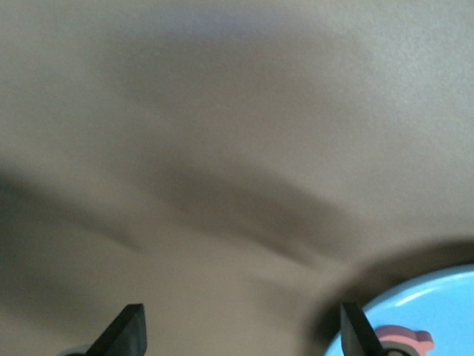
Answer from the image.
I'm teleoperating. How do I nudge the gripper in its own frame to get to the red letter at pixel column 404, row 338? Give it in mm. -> Right 92 mm, down 35 mm, forward 30 mm
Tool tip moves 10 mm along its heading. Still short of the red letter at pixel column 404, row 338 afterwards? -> Yes
